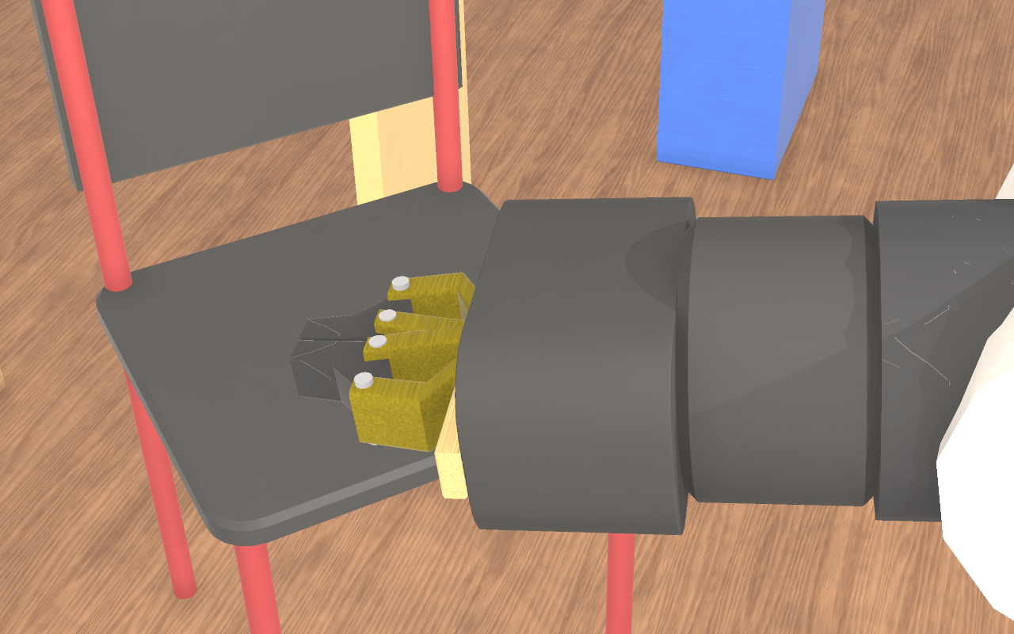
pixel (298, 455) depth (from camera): 1.35 m
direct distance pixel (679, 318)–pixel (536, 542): 1.58 m
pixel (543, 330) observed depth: 0.34 m
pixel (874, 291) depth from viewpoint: 0.34 m
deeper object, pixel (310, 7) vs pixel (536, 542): pixel (536, 542)
